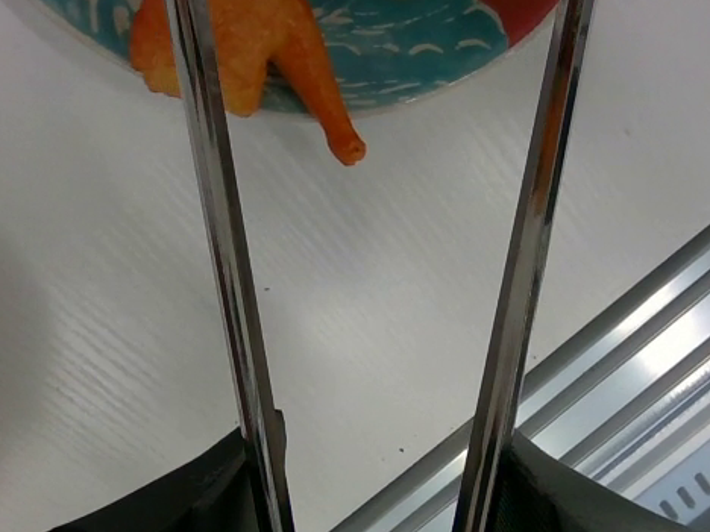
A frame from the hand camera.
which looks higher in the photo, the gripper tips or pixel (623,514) The gripper tips
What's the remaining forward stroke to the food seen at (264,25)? 0.090 meters
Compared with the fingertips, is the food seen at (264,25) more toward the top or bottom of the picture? Top
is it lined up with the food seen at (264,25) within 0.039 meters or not No
